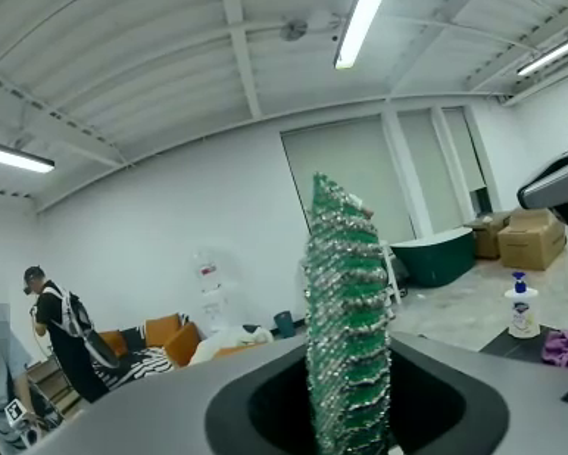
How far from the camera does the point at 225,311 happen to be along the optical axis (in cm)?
255.4

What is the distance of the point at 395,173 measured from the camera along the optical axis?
9.923ft

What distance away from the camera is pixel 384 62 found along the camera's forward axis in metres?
2.152

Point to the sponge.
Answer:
(345, 336)

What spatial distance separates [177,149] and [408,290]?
11.953 ft

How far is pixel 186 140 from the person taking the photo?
9.033 ft

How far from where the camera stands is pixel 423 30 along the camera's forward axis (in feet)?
5.066

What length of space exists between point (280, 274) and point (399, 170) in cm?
231.4

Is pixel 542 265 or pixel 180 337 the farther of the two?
pixel 180 337

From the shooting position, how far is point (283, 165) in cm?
294.1

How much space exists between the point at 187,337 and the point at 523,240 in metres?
4.126

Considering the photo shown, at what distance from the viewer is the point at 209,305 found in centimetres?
252.2

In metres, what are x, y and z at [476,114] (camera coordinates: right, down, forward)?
(3.322, -2.109, 2.726)

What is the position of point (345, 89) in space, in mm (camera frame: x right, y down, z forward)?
(754, -1930, 2678)

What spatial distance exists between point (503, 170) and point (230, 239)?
15.642 ft

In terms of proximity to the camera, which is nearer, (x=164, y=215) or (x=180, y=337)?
(x=180, y=337)

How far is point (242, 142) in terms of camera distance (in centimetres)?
293.9

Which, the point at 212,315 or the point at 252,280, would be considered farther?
the point at 252,280
